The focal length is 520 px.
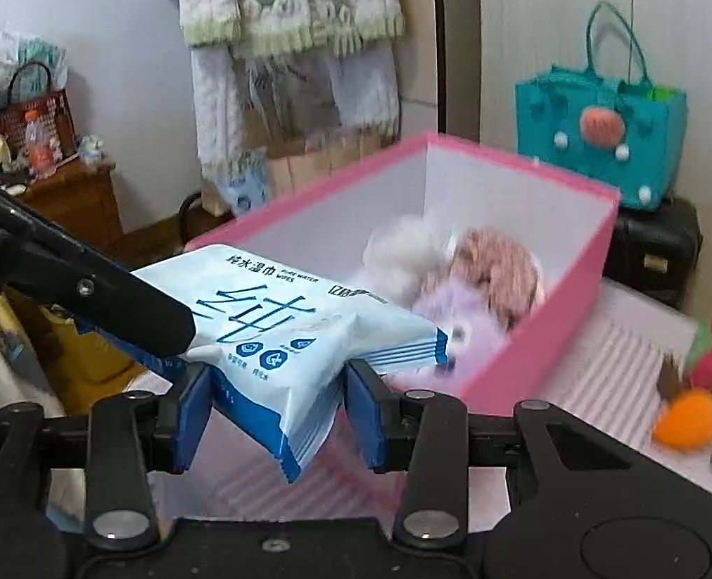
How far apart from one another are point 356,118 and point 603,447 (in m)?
1.437

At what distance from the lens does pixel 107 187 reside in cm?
122.6

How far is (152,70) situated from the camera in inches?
59.17

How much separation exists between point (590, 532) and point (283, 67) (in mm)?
1732

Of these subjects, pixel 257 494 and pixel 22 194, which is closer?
pixel 257 494

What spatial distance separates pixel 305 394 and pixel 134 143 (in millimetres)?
1692

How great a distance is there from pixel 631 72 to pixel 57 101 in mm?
1465

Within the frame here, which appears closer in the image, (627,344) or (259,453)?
(259,453)

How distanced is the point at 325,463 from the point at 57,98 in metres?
1.412

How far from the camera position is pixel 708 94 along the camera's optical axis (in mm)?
812

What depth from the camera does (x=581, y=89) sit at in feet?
2.673

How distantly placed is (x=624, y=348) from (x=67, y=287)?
1.395 ft

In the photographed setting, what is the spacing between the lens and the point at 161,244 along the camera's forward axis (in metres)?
1.788

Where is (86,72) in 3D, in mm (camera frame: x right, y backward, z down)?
(-817, -1355, -668)

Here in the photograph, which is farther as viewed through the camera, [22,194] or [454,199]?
[22,194]

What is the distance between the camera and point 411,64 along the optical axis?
1.352m

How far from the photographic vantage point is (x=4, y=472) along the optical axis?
60mm

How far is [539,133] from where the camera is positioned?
91.7 centimetres

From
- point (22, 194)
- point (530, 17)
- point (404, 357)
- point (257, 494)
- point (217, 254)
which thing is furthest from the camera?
point (22, 194)

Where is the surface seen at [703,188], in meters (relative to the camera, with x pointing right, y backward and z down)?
(0.745, -0.910, -0.193)

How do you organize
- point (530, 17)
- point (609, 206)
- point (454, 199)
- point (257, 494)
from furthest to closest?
1. point (530, 17)
2. point (454, 199)
3. point (609, 206)
4. point (257, 494)

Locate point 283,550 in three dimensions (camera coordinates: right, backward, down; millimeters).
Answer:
(-7, -54, 30)

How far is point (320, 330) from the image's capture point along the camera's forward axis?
147mm
